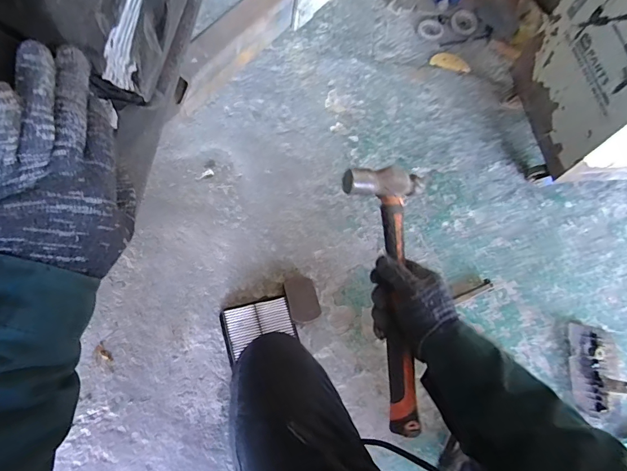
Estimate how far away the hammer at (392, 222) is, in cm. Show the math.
Opposite edges: (394, 165), (392, 433)
Actual span across the line of sight ≈ 33.6 cm
Span in pixels = √((394 − 392)² + (433 − 165)²) = 268 px
Focal length ≈ 400 px
Depth = focal length × actual span ÷ span in pixels = 400 × 33.6 ÷ 268 = 50.1 cm
